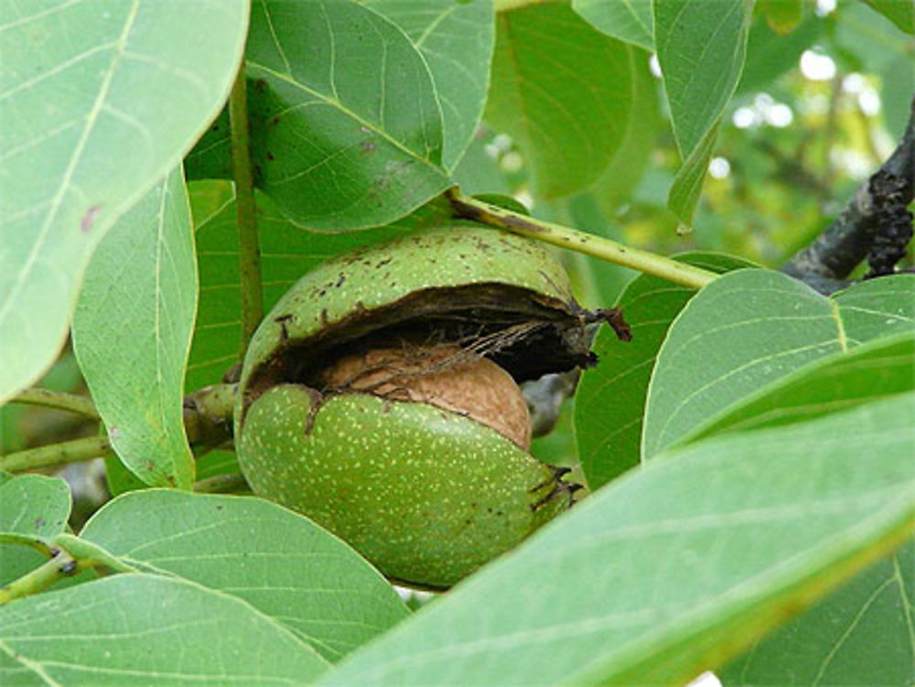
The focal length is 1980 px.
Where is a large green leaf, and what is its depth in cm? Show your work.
Position in the image: (254, 561)
Opposite edges: (106, 506), (405, 616)
Size in the image = sqrt((405 - 106)**2 + (616 - 506)**2) = 319 px
Physical size ~ 4.3 cm
Depth = focal length * physical size / size in the image = 1980 * 4.3 / 319 = 26.7 cm
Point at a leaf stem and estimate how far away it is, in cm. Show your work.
Position in the image: (245, 210)
Opposite edges: (242, 59), (242, 356)
Size in the image = 356 - 59 = 297 px
Physical size ~ 4.7 cm
Depth = focal length * physical size / size in the image = 1980 * 4.7 / 297 = 31.3 cm
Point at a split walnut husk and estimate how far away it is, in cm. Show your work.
Position in the image: (414, 399)
Opposite edges: (331, 531), (512, 237)
Size in the image = sqrt((512 - 331)**2 + (531 - 237)**2) = 345 px
Physical size ~ 5.0 cm
Depth = focal length * physical size / size in the image = 1980 * 5.0 / 345 = 28.7 cm
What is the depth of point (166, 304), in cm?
27.4
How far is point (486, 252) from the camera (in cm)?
29.4
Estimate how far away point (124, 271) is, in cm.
27.6
